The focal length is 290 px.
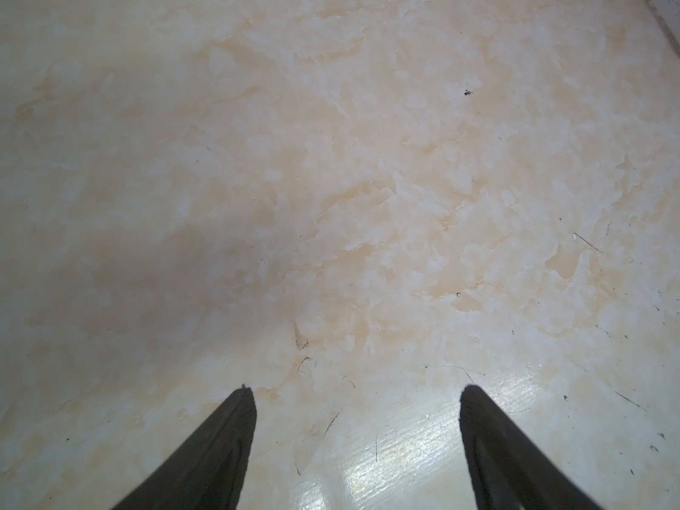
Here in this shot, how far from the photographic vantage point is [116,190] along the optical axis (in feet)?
0.800

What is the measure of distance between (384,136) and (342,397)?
0.225 m

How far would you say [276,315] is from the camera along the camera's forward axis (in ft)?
0.775

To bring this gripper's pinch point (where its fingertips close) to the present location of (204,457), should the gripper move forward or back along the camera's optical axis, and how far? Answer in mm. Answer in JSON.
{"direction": "back", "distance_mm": 26}

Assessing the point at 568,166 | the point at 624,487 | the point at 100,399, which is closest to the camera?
the point at 100,399

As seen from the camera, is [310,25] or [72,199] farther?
[310,25]

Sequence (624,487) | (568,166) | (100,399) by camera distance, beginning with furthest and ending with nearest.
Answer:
(568,166)
(624,487)
(100,399)

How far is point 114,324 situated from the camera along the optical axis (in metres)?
0.225

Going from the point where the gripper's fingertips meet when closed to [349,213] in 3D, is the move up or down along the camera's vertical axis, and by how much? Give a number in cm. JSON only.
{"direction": "up", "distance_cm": 8.3}

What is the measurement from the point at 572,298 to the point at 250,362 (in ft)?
0.977

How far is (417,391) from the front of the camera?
0.770 ft

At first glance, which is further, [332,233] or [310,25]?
[310,25]

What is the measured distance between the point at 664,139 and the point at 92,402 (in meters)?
0.615

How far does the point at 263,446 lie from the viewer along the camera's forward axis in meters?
0.218

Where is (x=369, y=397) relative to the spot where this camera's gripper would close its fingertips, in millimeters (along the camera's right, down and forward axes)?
(20, 59, 135)

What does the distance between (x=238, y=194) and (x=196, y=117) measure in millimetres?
81

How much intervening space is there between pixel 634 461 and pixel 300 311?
1.028ft

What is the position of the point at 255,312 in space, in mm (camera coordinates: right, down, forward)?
(-67, 43, 235)

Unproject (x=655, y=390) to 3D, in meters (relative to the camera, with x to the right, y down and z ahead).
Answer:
(0.294, 0.118, 0.254)

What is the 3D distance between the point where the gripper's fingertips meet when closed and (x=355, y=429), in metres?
0.152

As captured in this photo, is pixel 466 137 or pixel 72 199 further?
pixel 466 137

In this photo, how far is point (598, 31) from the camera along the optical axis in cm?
33.9

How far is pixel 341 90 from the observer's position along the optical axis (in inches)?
11.17

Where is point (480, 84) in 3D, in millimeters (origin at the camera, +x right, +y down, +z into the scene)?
(158, -178, 303)

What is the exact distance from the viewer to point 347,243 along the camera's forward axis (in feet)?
0.831

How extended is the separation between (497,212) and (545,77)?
182mm

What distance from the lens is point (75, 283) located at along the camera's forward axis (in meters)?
0.228
